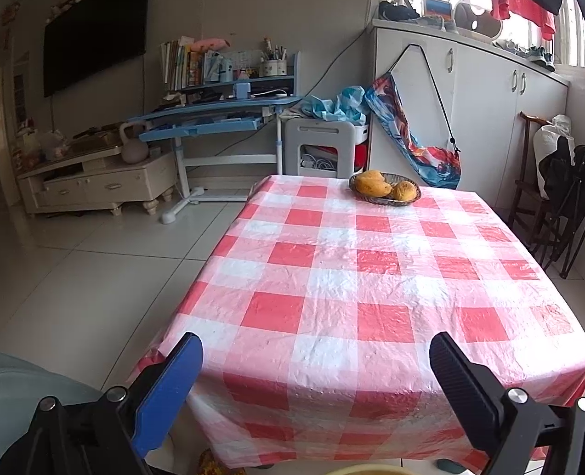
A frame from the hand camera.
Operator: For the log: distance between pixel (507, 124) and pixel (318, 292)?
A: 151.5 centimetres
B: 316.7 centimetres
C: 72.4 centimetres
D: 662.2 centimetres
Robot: A
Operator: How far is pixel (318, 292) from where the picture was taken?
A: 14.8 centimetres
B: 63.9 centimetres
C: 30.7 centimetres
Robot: C
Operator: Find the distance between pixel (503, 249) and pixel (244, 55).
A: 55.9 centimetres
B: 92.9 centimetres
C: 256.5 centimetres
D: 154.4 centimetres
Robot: D
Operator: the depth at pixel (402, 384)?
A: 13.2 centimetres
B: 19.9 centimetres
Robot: B
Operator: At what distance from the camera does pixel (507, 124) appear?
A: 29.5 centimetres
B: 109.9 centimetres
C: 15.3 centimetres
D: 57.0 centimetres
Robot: B
